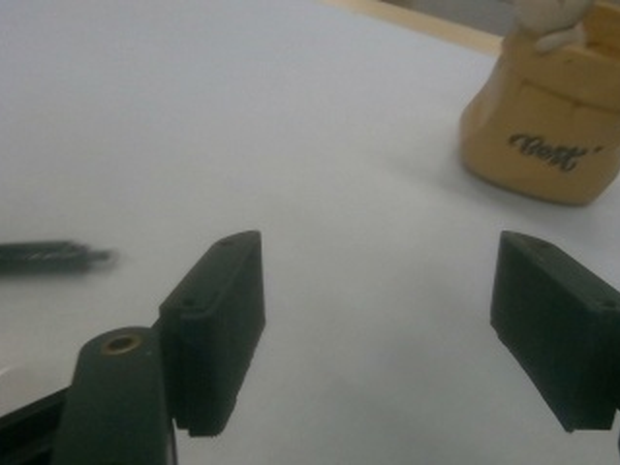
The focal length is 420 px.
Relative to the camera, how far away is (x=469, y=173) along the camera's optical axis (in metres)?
0.227

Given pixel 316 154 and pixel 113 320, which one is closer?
pixel 113 320

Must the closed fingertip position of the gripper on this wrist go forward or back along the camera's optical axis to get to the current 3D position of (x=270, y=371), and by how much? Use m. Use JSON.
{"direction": "forward", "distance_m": 0.042}

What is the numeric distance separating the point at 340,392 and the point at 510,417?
2.36 inches

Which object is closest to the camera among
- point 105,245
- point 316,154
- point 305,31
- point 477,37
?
point 105,245

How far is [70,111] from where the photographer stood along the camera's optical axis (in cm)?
25.9

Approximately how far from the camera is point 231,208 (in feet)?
0.680

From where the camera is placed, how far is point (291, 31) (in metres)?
0.340

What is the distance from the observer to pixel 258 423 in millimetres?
141

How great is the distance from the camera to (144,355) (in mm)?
65

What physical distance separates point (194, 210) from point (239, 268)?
130mm

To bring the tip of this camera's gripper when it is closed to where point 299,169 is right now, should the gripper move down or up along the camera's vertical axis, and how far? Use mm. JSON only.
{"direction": "up", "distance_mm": 40}

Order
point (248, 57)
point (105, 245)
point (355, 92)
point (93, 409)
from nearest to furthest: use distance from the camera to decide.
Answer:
point (93, 409) → point (105, 245) → point (355, 92) → point (248, 57)

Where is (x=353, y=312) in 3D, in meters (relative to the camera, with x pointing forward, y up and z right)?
(0.169, -0.032, 0.018)

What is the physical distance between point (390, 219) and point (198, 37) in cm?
22.6

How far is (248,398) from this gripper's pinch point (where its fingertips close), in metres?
0.073

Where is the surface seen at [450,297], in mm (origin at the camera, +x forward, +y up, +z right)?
(174, -27, 59)

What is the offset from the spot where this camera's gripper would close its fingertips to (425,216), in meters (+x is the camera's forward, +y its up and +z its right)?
(0.094, 0.015, 0.040)

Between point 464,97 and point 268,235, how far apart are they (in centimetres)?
17.7

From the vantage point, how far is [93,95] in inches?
10.67

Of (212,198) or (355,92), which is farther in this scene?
(355,92)

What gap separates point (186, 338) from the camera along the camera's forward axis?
69mm

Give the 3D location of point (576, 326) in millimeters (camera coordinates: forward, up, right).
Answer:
(69, -16, 46)

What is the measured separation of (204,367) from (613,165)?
0.679 ft

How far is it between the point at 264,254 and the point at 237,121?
0.105 metres

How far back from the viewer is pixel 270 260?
0.186 m
